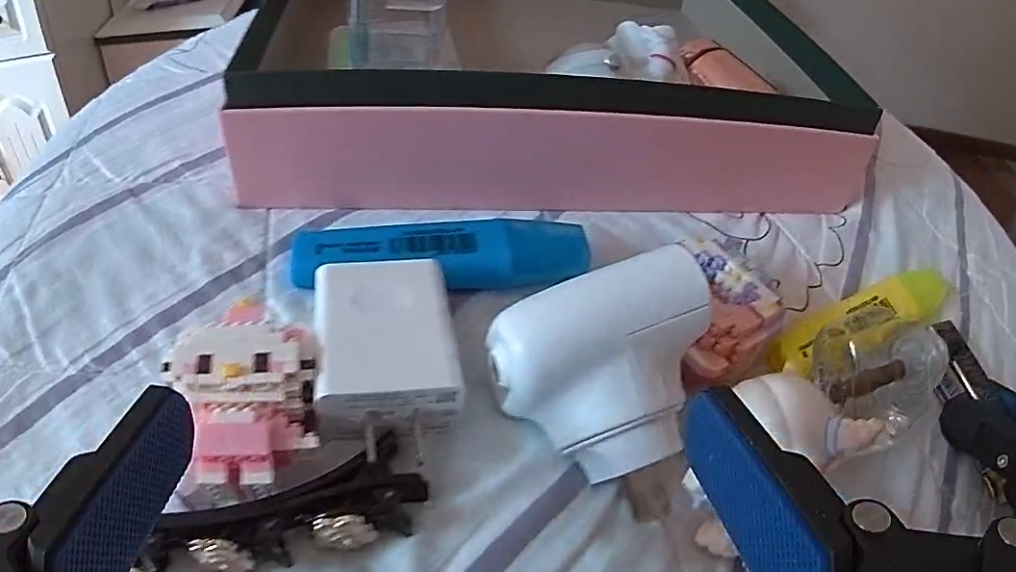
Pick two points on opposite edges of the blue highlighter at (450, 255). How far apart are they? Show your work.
Physical size ≈ 10.4 cm
Edges: (290, 262), (590, 250)
Size in pixels = √((590 - 290)² + (262 - 250)²) = 300 px
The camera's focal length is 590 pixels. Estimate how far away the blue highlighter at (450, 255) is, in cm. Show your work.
Distance = focal length · physical size / size in pixels = 590 · 10.4 / 300 = 20.5 cm
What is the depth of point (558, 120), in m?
0.21
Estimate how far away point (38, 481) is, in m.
0.13
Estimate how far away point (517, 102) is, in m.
0.21
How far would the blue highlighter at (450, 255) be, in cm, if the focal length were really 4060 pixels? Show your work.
Distance = focal length · physical size / size in pixels = 4060 · 10.4 / 300 = 140.7 cm
